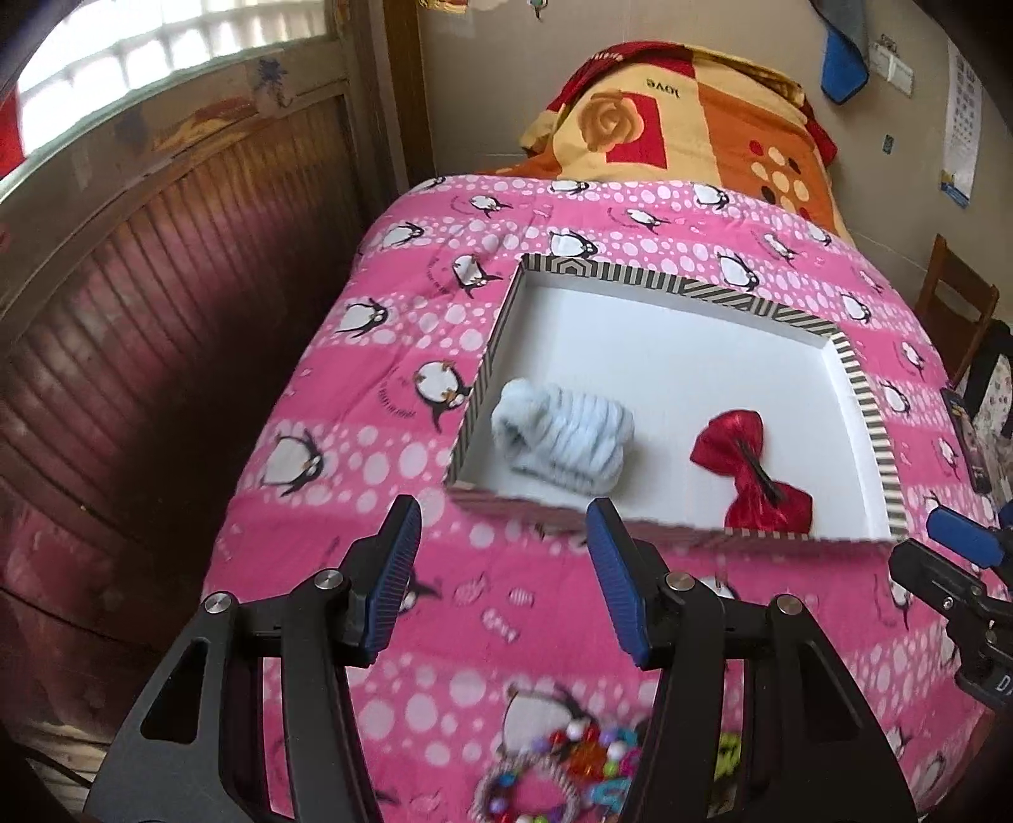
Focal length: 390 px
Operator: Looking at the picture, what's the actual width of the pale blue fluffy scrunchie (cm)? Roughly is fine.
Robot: Approximately 8 cm.
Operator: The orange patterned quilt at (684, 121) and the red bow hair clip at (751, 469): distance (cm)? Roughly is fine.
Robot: Approximately 54 cm.
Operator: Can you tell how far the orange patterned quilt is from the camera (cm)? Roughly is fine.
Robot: Approximately 42 cm.
